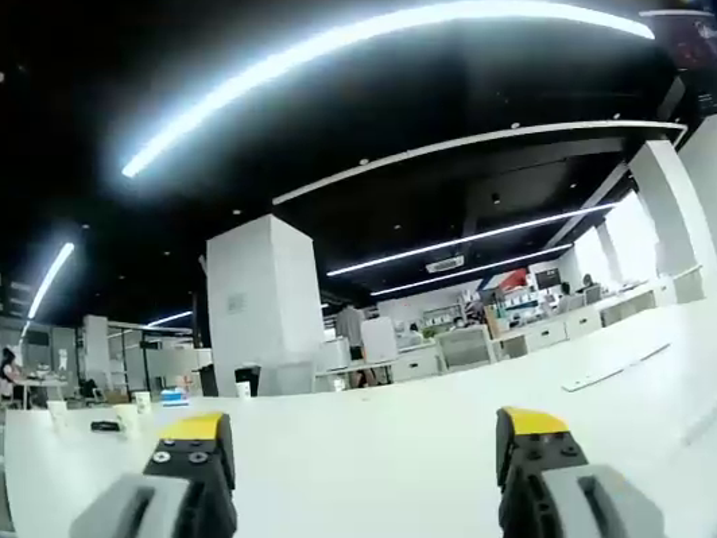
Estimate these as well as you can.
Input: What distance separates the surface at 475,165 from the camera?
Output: approximately 312.6 centimeters
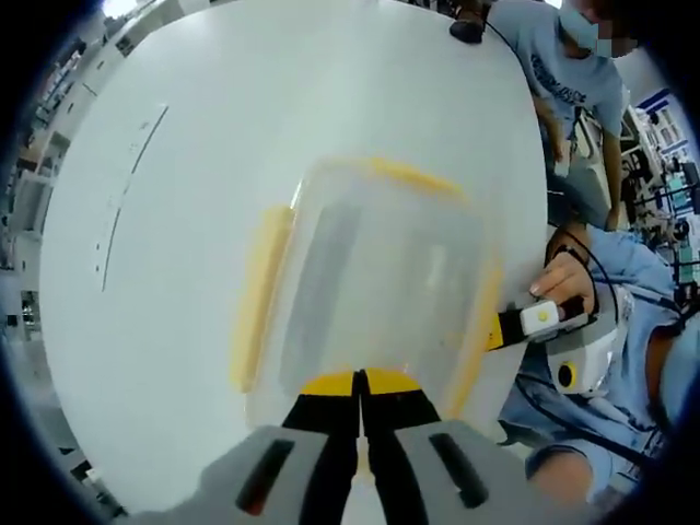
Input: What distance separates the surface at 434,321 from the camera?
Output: approximately 20.5 centimeters
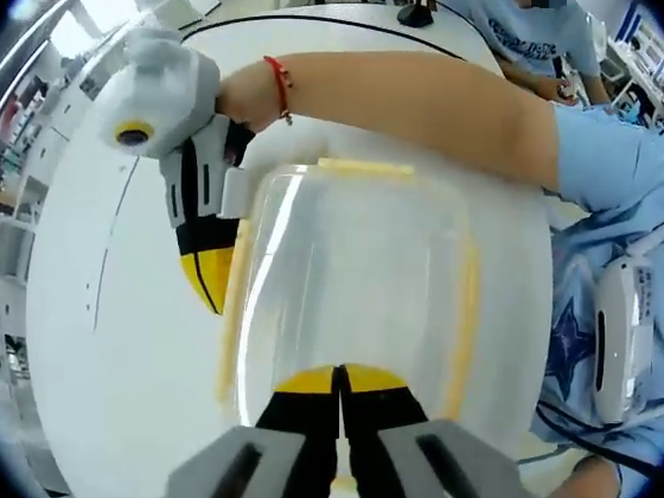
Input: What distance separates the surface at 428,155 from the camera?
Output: approximately 23.2 centimeters
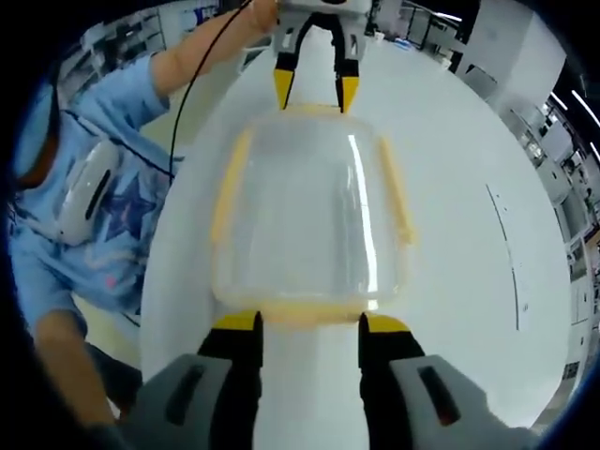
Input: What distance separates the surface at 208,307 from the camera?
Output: approximately 17.2 centimeters
